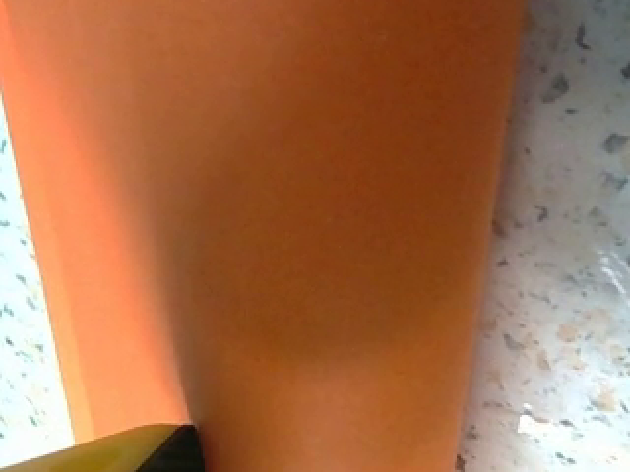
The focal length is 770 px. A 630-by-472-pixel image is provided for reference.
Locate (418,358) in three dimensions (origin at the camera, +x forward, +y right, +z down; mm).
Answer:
(74, 10, 12)

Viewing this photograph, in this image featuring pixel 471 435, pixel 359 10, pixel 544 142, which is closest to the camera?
pixel 359 10

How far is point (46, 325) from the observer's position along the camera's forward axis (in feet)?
0.517

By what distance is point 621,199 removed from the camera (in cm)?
7.6

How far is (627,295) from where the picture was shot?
81 millimetres

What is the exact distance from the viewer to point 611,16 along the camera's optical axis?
6.7cm

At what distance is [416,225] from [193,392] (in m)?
0.033

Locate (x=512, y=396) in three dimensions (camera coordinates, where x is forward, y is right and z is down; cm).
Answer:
(9.8, 2.5, 2.1)

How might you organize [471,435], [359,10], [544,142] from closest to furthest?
[359,10] < [544,142] < [471,435]

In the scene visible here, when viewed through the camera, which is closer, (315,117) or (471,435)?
(315,117)

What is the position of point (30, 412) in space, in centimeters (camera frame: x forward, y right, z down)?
(18.1, -6.1, 3.8)

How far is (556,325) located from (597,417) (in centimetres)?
1.4

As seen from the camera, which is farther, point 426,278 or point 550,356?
point 550,356

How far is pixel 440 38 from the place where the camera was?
0.057 m

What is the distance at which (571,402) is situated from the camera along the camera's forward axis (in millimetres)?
93

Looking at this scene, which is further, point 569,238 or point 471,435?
point 471,435

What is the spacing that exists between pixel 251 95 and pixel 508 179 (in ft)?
0.110

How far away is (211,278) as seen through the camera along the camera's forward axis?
0.074 meters

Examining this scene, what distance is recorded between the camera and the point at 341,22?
56 mm

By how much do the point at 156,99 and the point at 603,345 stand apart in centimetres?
5.6

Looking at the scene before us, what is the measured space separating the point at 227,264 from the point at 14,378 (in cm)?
12.2

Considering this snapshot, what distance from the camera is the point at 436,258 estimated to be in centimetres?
6.9

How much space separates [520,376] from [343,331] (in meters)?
0.035
